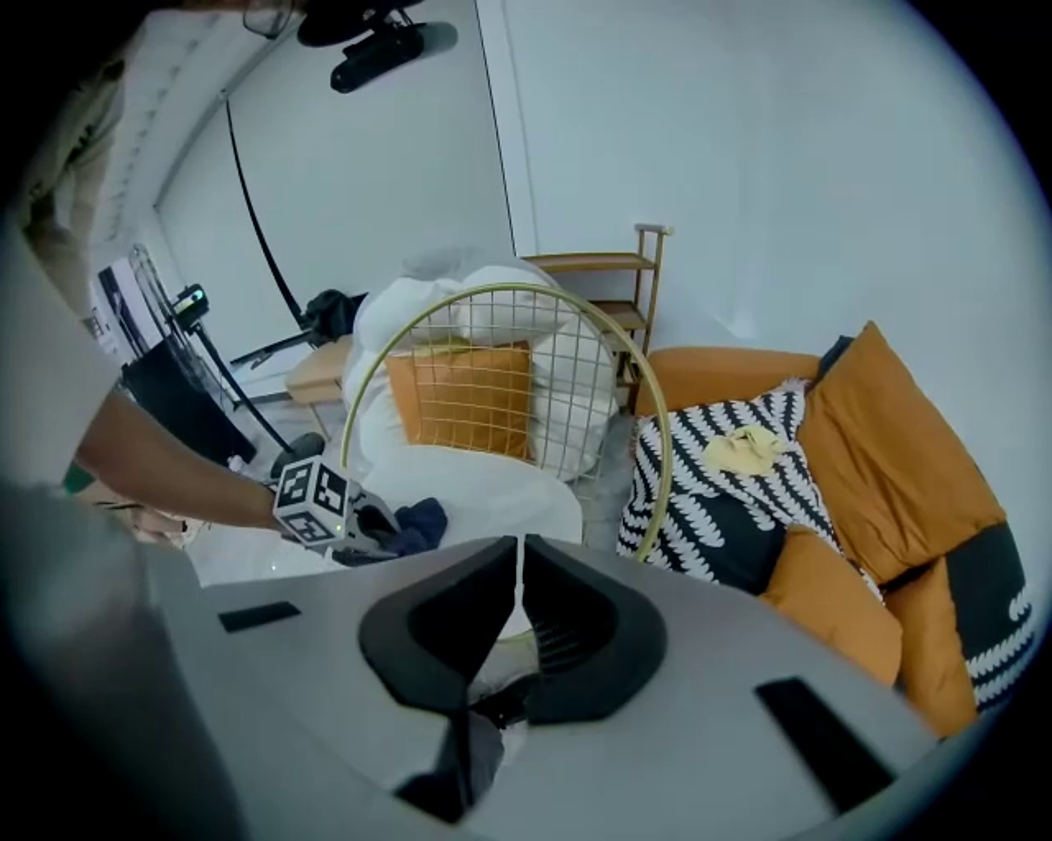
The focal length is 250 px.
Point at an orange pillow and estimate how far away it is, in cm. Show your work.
Location: (464, 399)
Edge pixels: (395, 401), (530, 401)
Size in the image = 530 - 395 = 135 px
Real size ≈ 39.2 cm
Distance = focal length × real size / size in the image = 250 × 39.2 / 135 = 72.6 cm
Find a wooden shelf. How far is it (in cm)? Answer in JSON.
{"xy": [622, 314], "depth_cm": 95.5}
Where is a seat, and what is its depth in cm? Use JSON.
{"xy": [492, 510], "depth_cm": 40.0}
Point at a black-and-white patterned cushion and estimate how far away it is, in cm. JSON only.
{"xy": [724, 477], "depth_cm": 45.4}
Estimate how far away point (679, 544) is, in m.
0.40
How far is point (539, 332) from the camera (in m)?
0.61
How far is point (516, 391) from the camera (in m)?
0.68
